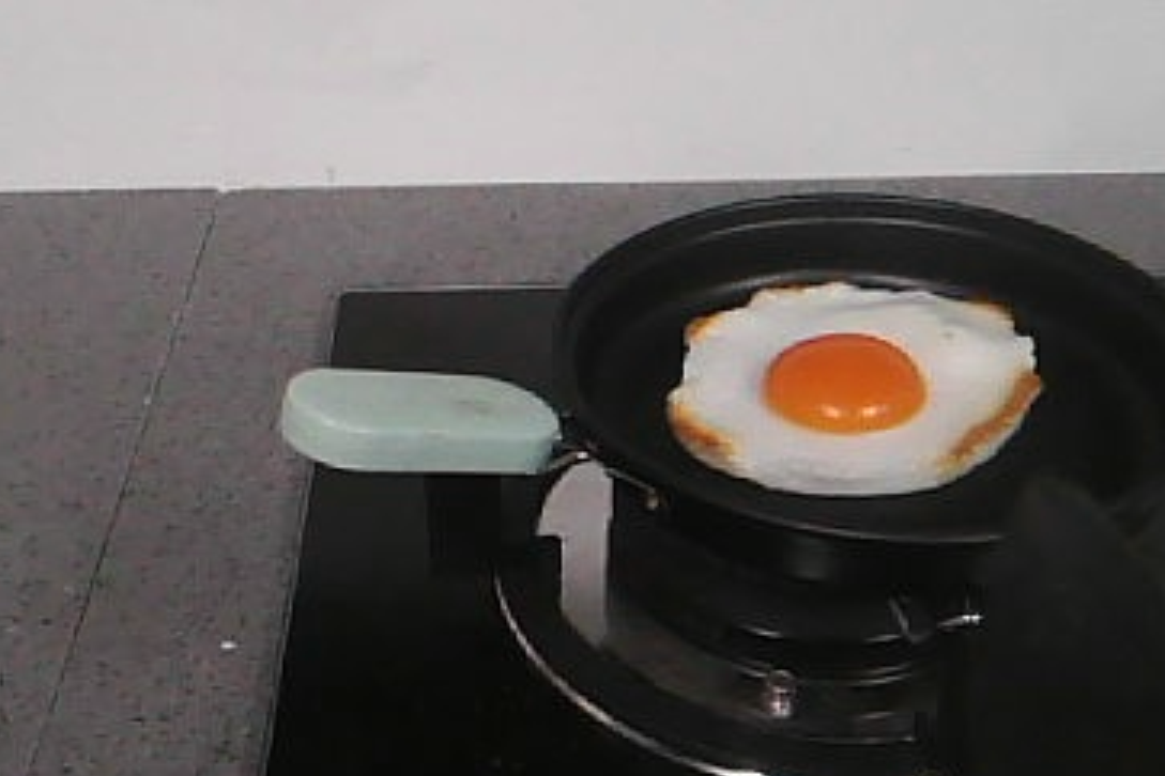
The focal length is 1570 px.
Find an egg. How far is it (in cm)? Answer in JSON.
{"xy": [819, 386], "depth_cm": 40.8}
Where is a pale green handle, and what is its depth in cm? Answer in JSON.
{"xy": [351, 418], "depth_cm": 27.2}
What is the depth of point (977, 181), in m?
0.69
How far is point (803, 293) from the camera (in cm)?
45.7
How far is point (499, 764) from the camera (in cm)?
39.7
